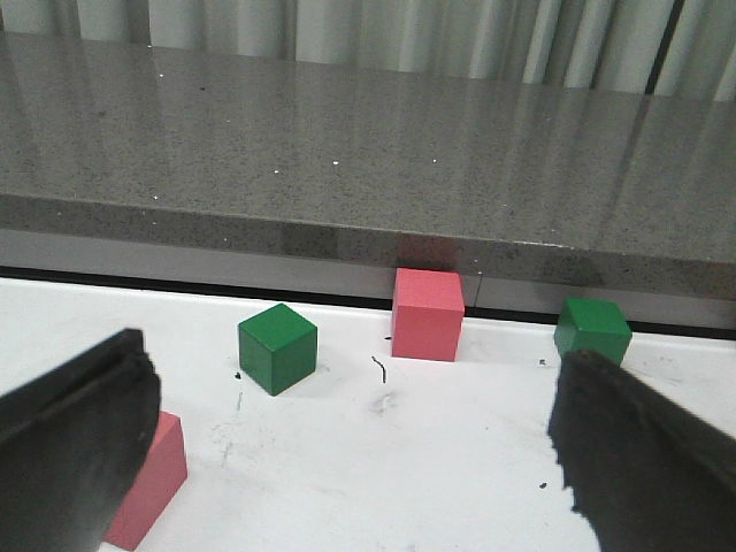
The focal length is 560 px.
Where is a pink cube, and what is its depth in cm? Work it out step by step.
Position in the image: (428, 296)
Opposite edges: (424, 358), (431, 272)
Size in the image = sqrt((431 - 424)^2 + (358 - 272)^2) = 86 px
Physical size ≈ 8.0 cm
Depth = focal length * physical size / size in the image = 560 * 8.0 / 86 = 52.1 cm
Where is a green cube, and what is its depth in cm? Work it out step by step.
Position in the image: (277, 339)
Opposite edges: (241, 369), (313, 325)
Size in the image = sqrt((313 - 241)^2 + (369 - 325)^2) = 84 px
Physical size ≈ 7.4 cm
Depth = focal length * physical size / size in the image = 560 * 7.4 / 84 = 49.3 cm
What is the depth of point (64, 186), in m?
0.552
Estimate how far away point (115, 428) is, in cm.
8.9
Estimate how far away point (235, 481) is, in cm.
39.7
